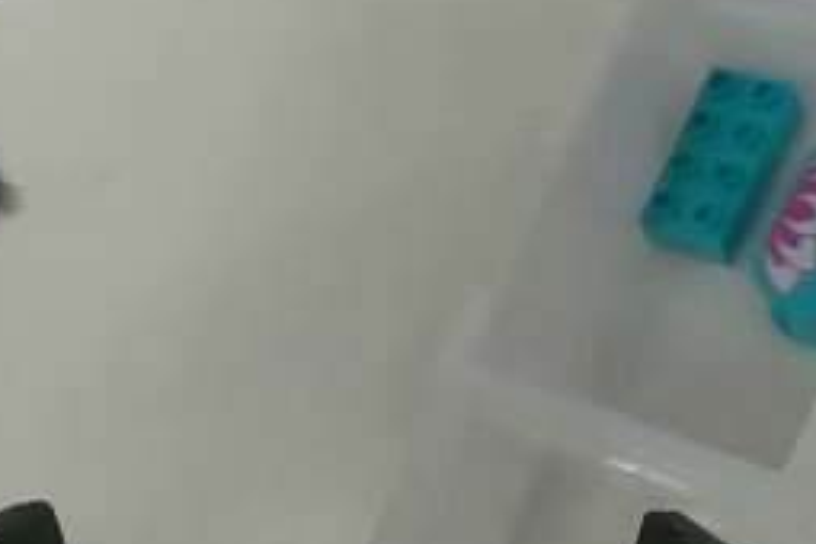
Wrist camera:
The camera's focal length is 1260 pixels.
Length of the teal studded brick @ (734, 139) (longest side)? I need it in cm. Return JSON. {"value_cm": 6.4}
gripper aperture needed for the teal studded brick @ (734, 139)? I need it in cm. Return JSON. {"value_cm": 3.3}
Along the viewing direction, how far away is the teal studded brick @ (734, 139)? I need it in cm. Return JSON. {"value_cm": 42.1}
